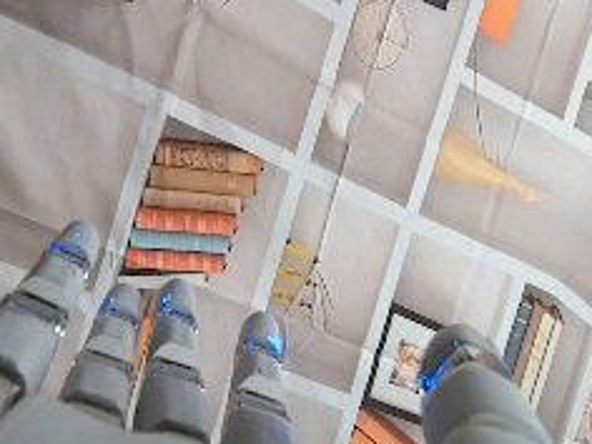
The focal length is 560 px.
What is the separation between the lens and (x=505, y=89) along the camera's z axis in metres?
0.70

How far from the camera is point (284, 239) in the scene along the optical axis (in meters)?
0.59

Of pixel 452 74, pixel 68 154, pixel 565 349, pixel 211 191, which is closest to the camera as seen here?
pixel 68 154

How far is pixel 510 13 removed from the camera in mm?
704

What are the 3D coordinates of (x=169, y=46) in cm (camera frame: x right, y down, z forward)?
(-12.6, -15.3, 55.0)

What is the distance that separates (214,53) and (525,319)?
1.516ft

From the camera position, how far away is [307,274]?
598 millimetres

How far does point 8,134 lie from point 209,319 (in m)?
0.25

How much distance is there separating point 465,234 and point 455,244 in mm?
16

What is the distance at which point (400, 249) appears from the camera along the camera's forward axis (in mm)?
644

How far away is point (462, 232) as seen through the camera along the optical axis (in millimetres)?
676

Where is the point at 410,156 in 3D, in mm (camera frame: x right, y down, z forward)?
(118, -61, 650)

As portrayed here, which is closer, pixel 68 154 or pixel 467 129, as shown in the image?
pixel 68 154

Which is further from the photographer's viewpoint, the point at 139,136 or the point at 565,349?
the point at 565,349

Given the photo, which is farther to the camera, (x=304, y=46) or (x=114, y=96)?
(x=304, y=46)

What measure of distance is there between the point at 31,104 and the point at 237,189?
20.7cm

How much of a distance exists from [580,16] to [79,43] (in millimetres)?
571

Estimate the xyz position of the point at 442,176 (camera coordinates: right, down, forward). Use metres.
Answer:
(0.156, -0.041, 0.666)

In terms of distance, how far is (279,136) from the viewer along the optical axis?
592mm

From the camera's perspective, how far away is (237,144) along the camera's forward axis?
57.3 centimetres

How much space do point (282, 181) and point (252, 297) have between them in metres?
0.11

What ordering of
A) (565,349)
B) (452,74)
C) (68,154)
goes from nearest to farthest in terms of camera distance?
1. (68,154)
2. (452,74)
3. (565,349)

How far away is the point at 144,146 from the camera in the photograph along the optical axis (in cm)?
53.5
